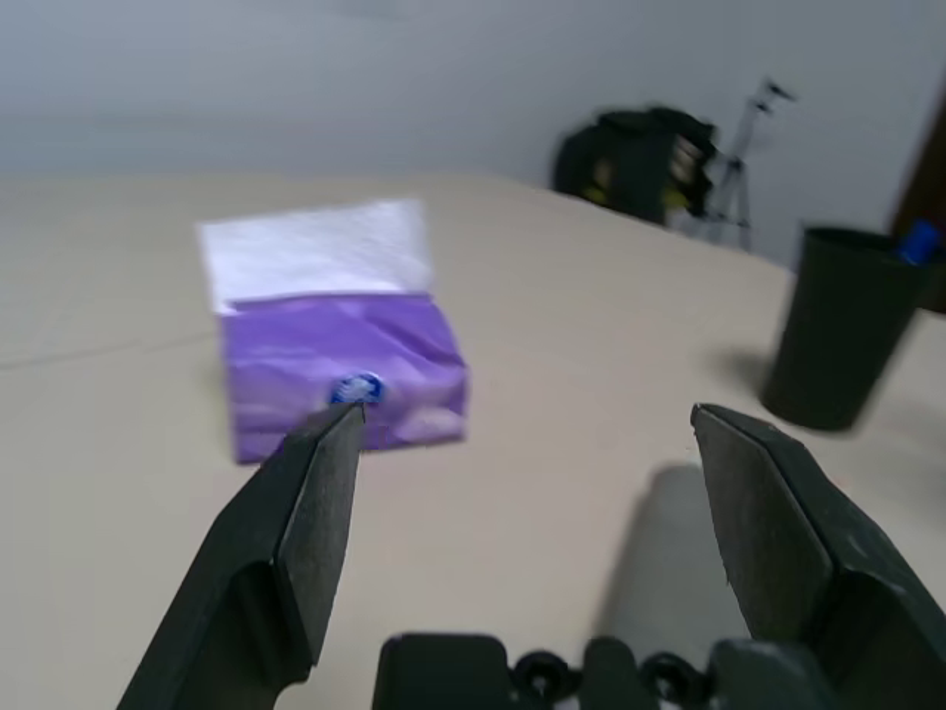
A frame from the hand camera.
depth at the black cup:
318 millimeters
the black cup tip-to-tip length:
130 millimeters
